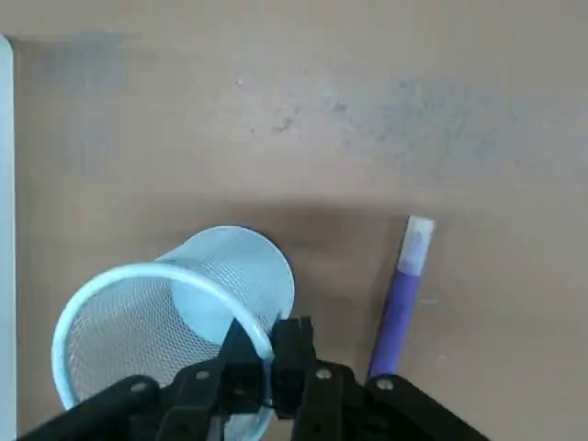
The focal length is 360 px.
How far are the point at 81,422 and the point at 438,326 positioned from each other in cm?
21.2

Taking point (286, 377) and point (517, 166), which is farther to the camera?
point (517, 166)

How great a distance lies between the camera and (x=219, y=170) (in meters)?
0.223

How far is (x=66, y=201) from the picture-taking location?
227 millimetres

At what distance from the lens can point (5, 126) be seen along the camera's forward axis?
217 mm

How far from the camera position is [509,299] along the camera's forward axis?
0.233 m

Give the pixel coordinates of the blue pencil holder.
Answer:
(197, 312)

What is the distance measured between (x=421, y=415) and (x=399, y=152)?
6.43 inches

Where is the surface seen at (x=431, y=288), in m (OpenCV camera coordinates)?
(0.088, 0.042, 0.232)

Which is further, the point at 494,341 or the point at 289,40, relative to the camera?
the point at 494,341

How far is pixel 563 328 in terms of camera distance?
0.235 meters

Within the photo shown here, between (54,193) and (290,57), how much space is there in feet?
0.566

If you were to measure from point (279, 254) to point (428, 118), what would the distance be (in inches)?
4.91

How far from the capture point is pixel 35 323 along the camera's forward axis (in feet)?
0.788

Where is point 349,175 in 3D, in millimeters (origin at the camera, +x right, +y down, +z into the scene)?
(33, -30, 222)

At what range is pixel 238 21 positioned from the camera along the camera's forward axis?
0.686 ft

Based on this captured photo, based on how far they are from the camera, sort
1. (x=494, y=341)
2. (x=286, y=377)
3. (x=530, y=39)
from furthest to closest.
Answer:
(x=494, y=341), (x=530, y=39), (x=286, y=377)

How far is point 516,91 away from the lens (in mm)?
213
